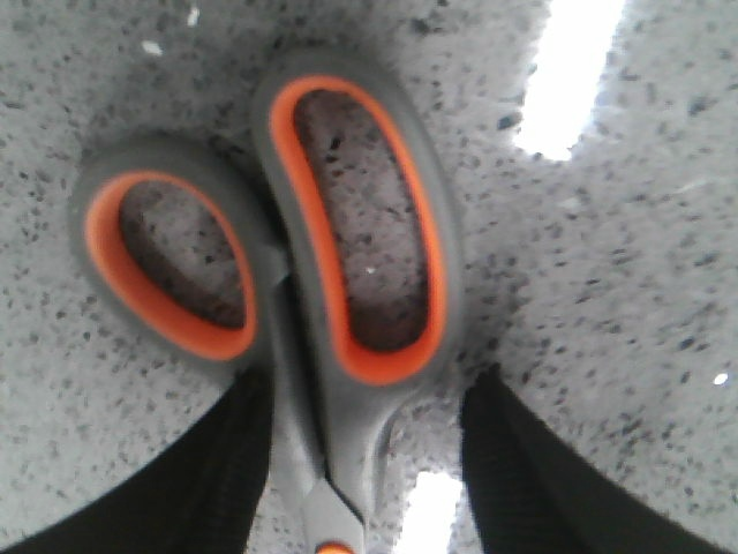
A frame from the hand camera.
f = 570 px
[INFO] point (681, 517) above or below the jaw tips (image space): Below.
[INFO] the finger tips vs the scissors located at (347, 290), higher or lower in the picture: Lower.
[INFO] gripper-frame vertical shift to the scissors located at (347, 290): 0.02 metres up.
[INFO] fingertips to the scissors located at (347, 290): 0.03 metres.
